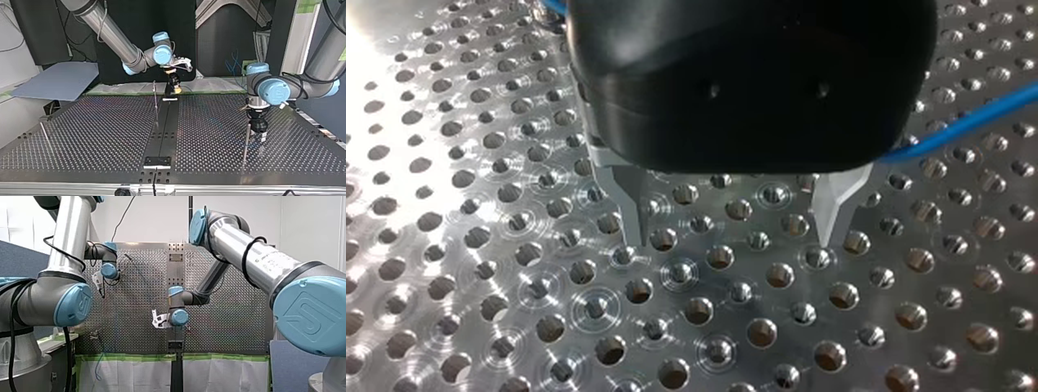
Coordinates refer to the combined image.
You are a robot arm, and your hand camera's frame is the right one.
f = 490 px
In this image, the depth of the spot at pixel [1015, 160] is roughly 0.18 m.
Depth comparison of the spot at pixel [934, 83] and the spot at pixel [506, 234]: the farther is the spot at pixel [934, 83].
The z-distance from the camera to the spot at pixel [787, 324] is 0.15 m.
Judging by eye, the spot at pixel [373, 319] is 0.16 m from the camera.
The depth of the spot at pixel [441, 322] is 0.15 m.
Seen from the camera, the spot at pixel [957, 256] lies at a depth of 0.16 m.
